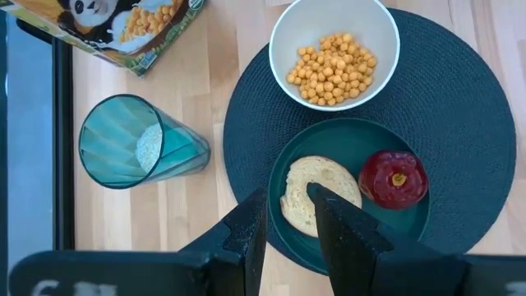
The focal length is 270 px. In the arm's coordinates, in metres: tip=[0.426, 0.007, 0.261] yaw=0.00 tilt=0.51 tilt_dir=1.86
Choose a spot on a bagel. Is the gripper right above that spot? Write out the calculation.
Bagel: at (298, 182)
Going straight down, the gripper lands at: (304, 191)
Offset right in the image ≈ -0.007 m
Offset up in the image ≈ 0.010 m
Image right, in the arm's axes = (cos(yaw), sin(yaw)) = (cos(0.00), sin(0.00)) = (1.000, 0.000)
Image up, in the arm's axes = (-sin(yaw), cos(yaw)) = (0.000, 1.000)
Move = offset right × image right + offset up × image up = -0.007 × (1.000, 0.000) + 0.010 × (0.000, 1.000) = (-0.007, 0.010) m
Goal = tip + move = (0.426, 0.007) + (-0.007, 0.010) = (0.419, 0.017) m
Distance to move = √((-0.007)² + 0.010²) = 0.012 m
Lined up (within 0.02 m)? 0.012 < 0.02, so yes
